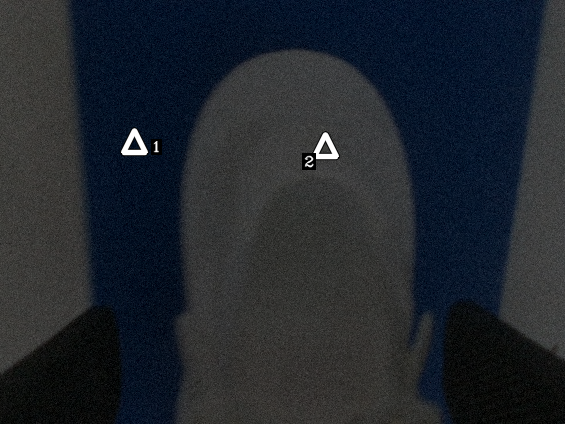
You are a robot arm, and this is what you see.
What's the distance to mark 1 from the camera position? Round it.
0.13 m.
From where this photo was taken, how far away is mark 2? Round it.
0.13 m.
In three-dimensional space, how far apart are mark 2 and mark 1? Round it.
0.05 m.
